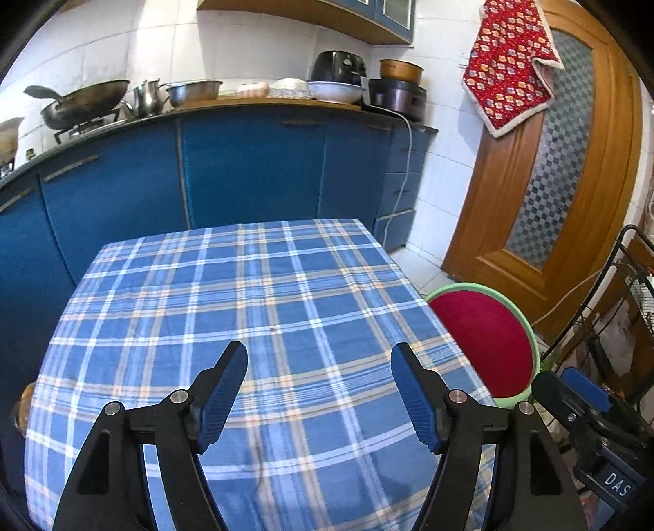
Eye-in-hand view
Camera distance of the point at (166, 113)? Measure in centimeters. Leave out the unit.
39.3
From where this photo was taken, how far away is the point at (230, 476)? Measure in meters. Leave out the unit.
0.148
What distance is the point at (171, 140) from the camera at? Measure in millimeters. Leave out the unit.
452
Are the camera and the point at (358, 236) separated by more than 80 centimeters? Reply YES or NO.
NO
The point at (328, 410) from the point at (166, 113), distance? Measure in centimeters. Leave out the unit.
63.0
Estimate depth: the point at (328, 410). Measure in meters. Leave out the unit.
0.208
